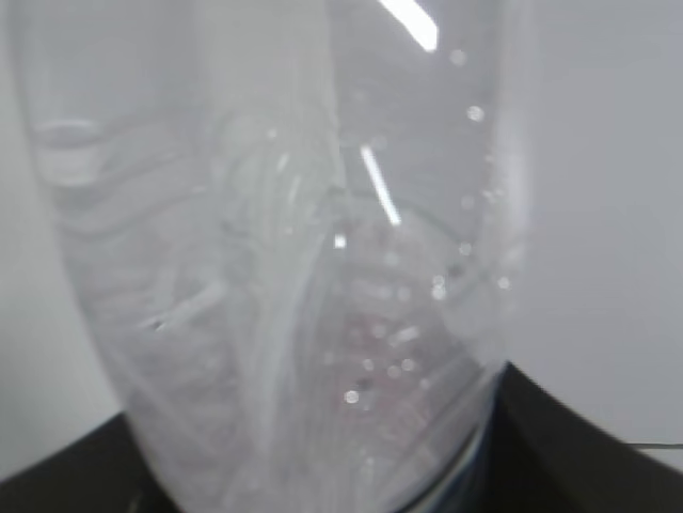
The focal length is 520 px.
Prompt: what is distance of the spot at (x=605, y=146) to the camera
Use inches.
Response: 13.3

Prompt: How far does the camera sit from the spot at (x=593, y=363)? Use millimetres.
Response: 359

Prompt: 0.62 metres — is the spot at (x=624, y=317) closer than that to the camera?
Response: yep

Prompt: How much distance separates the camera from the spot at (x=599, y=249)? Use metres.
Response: 0.345

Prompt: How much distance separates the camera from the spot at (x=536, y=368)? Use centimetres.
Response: 35.7

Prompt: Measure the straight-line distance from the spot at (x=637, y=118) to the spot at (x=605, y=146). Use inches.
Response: 1.0

